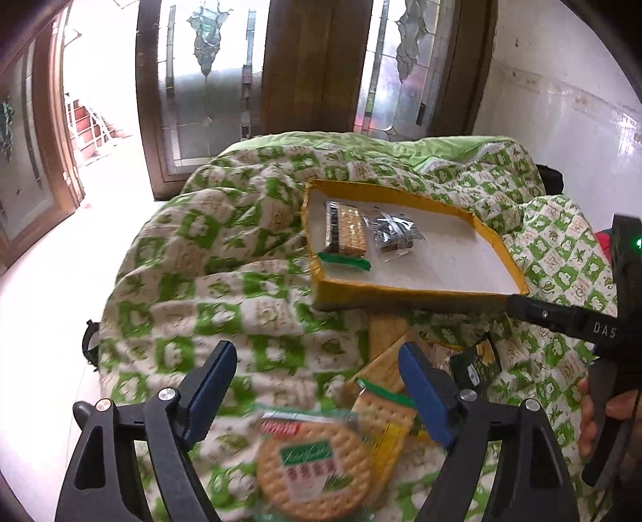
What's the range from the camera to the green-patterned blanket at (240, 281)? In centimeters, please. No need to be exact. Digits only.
23
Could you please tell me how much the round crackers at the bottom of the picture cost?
I can't tell their price from the photo.
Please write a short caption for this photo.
Gripper jaws above packaged snacks on a patterned cloth
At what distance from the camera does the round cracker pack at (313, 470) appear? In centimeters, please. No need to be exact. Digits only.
12
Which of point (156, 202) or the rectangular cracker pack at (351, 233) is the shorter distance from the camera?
rectangular cracker pack at (351, 233)
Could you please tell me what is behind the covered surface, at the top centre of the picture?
Wooden doors with decorative glass panels
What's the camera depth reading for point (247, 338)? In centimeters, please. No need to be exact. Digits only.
20
